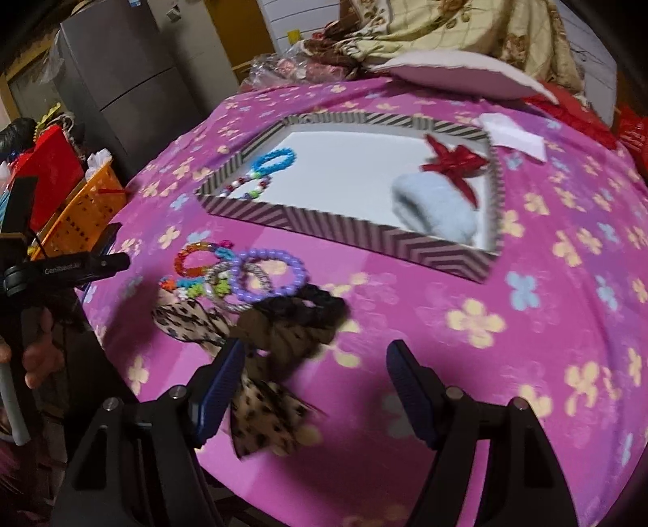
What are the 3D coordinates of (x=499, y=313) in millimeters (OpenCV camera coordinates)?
(141, 27, 147)

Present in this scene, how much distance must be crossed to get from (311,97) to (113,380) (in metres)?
0.723

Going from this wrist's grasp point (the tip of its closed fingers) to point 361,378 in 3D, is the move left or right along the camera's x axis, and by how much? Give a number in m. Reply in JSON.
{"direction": "right", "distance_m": 0.031}

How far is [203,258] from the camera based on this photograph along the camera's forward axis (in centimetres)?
25.9

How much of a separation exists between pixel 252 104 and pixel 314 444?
32.31 inches

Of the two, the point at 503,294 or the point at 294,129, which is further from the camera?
the point at 294,129

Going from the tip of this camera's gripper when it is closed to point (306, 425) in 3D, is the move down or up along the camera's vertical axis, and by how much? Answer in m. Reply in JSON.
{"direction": "down", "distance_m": 0.061}

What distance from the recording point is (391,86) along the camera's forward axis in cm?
46.8

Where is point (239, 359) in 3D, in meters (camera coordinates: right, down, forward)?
(-0.032, 0.036, 0.101)

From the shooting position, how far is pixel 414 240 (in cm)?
16.6

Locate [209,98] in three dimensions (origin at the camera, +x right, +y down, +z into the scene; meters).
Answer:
(-0.732, -1.271, 1.312)

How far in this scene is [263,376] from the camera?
147 mm

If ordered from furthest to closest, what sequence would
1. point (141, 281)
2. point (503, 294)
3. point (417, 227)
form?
point (141, 281), point (417, 227), point (503, 294)

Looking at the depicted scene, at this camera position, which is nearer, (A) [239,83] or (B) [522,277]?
(B) [522,277]

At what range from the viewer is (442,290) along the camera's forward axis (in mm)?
172

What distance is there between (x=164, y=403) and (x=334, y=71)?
99.9 centimetres

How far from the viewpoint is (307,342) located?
0.148 metres

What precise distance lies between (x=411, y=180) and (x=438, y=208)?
0.038 metres

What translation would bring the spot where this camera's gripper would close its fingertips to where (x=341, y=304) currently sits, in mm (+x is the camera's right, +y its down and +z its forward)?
(19, -18, 42)

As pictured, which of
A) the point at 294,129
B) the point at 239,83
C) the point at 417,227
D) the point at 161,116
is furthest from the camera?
the point at 239,83

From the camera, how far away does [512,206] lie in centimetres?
19.3

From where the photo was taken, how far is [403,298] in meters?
0.177

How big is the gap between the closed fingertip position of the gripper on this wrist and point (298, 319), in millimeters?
31

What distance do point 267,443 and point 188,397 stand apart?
6.2 centimetres

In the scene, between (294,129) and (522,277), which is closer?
(522,277)

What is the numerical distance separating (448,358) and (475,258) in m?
0.072

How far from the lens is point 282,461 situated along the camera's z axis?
0.130m
